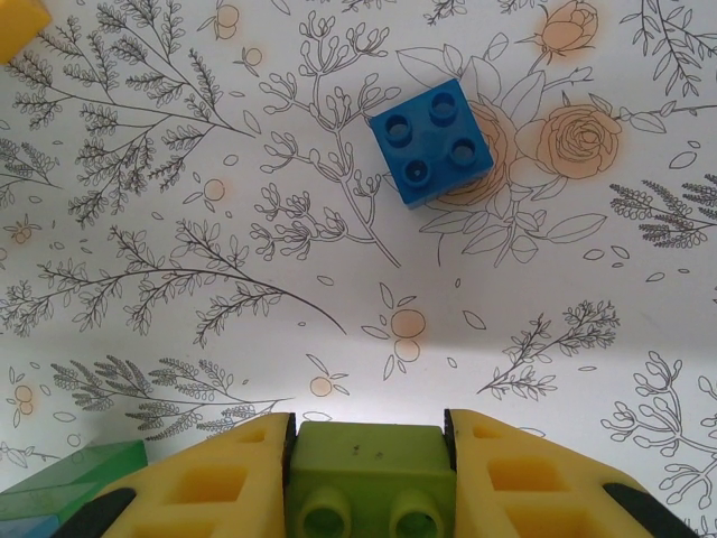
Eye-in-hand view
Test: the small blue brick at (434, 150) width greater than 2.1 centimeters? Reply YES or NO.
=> YES
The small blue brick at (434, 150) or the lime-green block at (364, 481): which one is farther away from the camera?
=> The small blue brick
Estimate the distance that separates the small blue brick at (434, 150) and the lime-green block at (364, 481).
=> 10.4 centimeters
